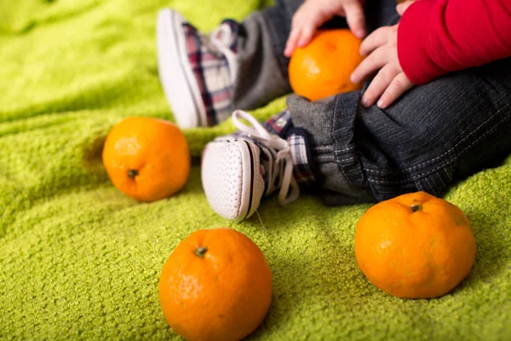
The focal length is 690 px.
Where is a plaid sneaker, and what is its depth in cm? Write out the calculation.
Pixel: (197, 69)
Endpoints: (177, 12), (209, 125)
Span in the image = √((209 - 177)² + (125 - 12)²) = 117 px
Physical span ≈ 10.2 cm
Depth = focal length · physical span / span in the image = 690 · 10.2 / 117 = 60.2 cm
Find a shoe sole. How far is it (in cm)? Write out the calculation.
Pixel: (178, 72)
Endpoints: (163, 9), (191, 127)
Span in the image = √((191 - 163)² + (127 - 9)²) = 121 px
Physical span ≈ 10.5 cm
Depth = focal length · physical span / span in the image = 690 · 10.5 / 121 = 59.9 cm
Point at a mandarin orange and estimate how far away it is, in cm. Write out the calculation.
Pixel: (146, 158)
Endpoints: (106, 136), (186, 180)
Span in the image = √((186 - 106)² + (180 - 136)²) = 91 px
Physical span ≈ 6.6 cm
Depth = focal length · physical span / span in the image = 690 · 6.6 / 91 = 50.0 cm
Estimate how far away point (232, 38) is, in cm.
60.6
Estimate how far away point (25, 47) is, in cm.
70.1
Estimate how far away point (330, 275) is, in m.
0.43
